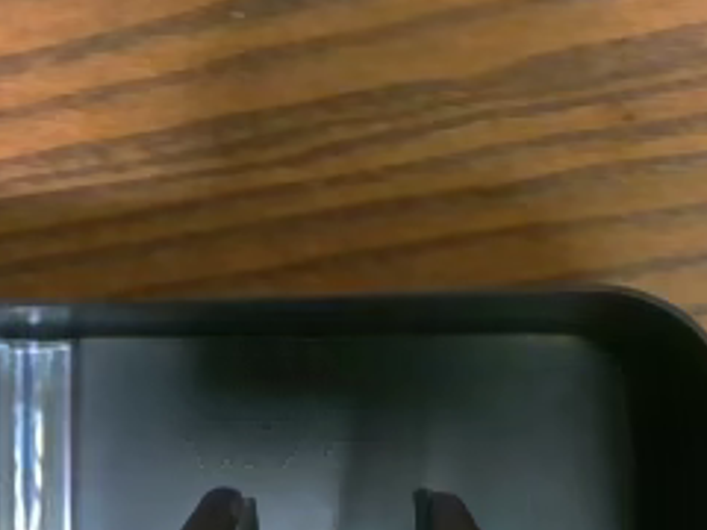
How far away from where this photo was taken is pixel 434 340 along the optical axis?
0.193 metres

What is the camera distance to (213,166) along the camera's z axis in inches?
7.84

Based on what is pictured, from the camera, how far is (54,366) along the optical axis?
0.198 metres

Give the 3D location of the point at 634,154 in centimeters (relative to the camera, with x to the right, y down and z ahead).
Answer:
(5.6, -2.2, 19.3)

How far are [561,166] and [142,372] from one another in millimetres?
95

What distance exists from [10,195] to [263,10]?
0.218ft

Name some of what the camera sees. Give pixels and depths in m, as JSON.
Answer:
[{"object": "tray", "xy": [687, 504], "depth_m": 0.171}]

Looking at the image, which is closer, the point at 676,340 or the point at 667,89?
the point at 676,340

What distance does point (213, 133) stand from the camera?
0.199m

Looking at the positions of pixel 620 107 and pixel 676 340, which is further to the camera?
pixel 620 107

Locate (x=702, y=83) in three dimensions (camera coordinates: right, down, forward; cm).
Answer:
(7.0, -3.6, 19.3)

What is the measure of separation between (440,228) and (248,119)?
1.79 inches

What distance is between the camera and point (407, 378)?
0.194 m

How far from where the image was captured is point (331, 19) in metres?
0.198

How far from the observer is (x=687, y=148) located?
19.3 cm

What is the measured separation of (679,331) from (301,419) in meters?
0.078

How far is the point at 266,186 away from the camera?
0.198 metres

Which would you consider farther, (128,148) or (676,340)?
(128,148)
